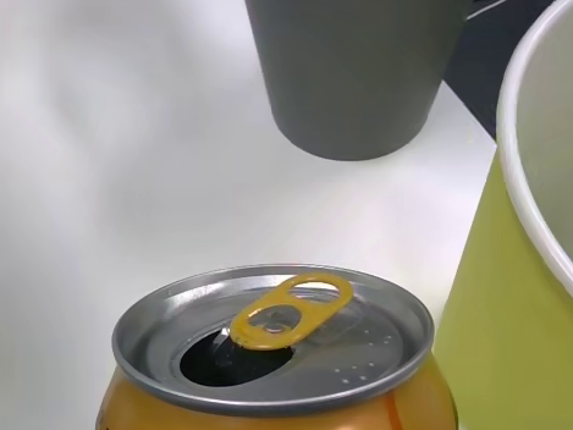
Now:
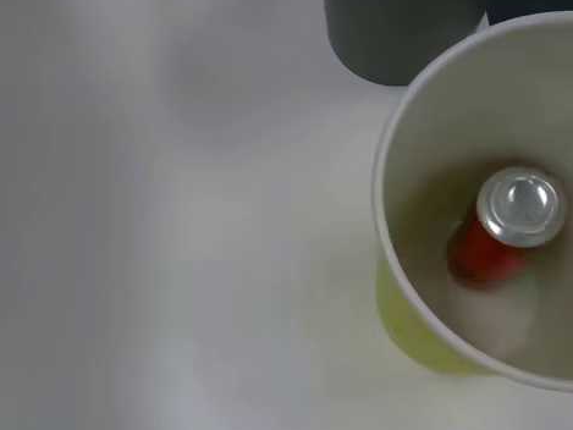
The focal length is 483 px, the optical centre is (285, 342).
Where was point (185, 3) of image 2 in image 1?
[108, 136]
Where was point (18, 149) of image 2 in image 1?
out of view
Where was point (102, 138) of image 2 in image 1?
[36, 299]
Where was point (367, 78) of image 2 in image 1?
[336, 162]
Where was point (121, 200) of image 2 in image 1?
[77, 368]
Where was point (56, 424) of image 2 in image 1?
out of view
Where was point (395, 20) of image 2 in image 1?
[365, 81]
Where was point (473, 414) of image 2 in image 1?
out of view
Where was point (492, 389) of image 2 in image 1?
out of view
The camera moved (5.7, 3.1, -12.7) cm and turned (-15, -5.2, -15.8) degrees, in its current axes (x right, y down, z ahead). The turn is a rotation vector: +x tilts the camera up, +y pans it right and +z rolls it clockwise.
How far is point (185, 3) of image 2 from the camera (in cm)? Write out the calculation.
In image 1: (108, 136)
Lens distortion: too large to triangulate
Estimated depth ≈ 53.7 cm
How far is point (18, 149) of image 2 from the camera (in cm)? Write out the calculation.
In image 1: out of view, so can't triangulate
Estimated depth ≈ 52.0 cm
